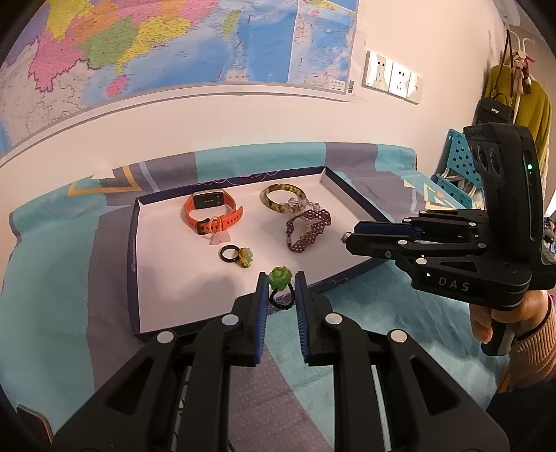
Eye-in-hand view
In this photo, of the spot at pixel [245, 358] and the spot at pixel [450, 218], the one closer to the camera is the spot at pixel [245, 358].
In this photo, of the spot at pixel [385, 352] and the spot at pixel [159, 211], the one closer to the camera is the spot at pixel [385, 352].
In this photo, of the spot at pixel [201, 114] and the spot at pixel [299, 387], the one closer to the camera is the spot at pixel [299, 387].
The camera sees the spot at pixel [298, 189] at a depth of 318 mm.
